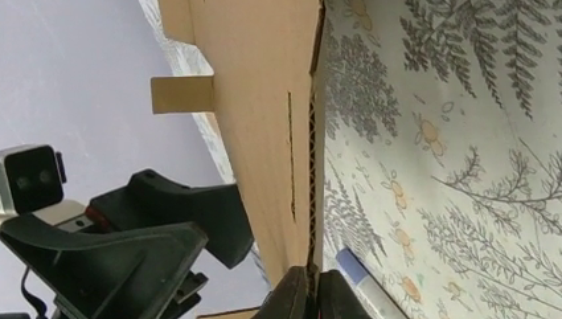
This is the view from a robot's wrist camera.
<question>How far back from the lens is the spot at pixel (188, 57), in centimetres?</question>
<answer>62.4 centimetres</answer>
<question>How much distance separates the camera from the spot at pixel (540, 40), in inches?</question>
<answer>6.2 inches</answer>
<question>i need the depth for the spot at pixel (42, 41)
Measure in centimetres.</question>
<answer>75.1 centimetres</answer>
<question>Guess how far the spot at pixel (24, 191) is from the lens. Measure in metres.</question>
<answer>0.382 metres</answer>
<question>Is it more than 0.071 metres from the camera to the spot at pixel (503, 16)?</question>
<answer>yes</answer>
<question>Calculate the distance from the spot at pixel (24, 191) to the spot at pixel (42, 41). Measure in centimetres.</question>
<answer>42.6 centimetres</answer>
